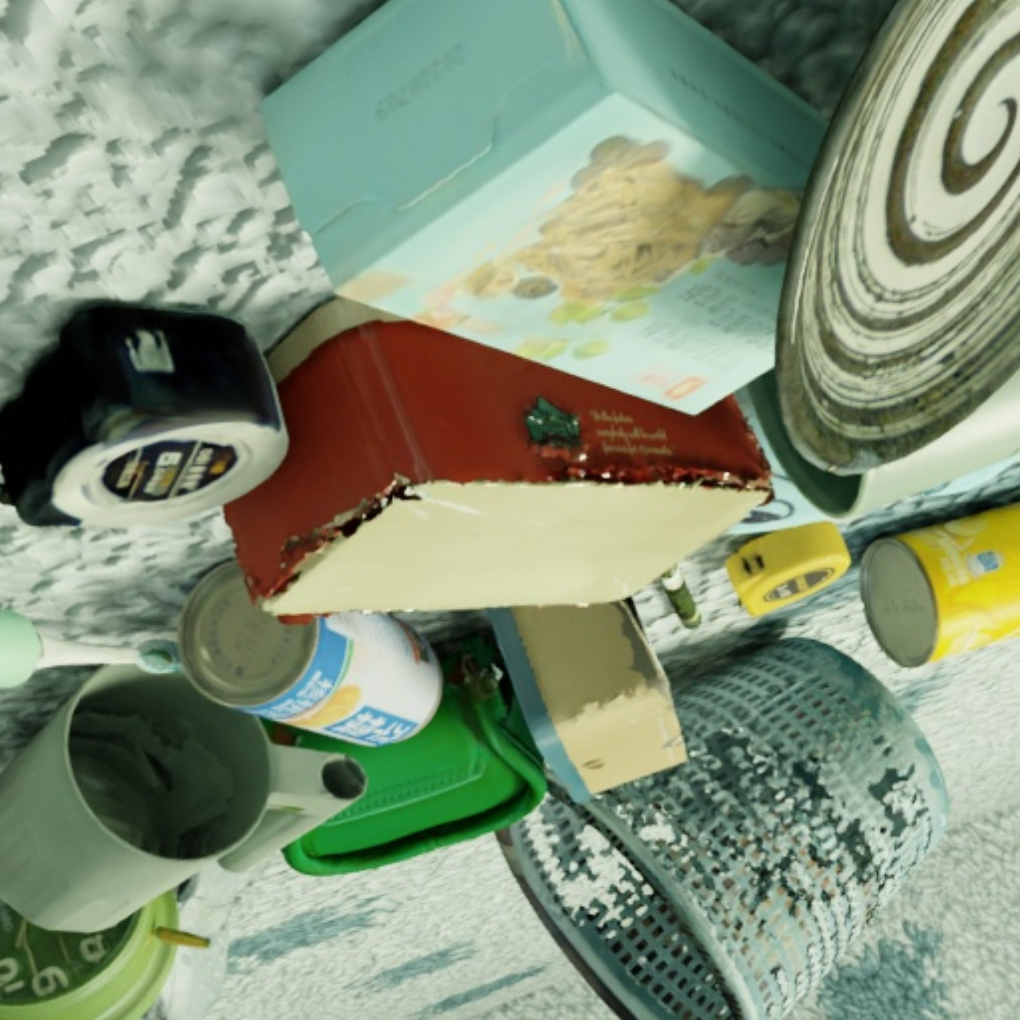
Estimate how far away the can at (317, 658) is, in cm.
68.6
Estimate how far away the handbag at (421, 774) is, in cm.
82.5
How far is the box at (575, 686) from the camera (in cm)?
77.2
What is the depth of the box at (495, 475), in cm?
55.6
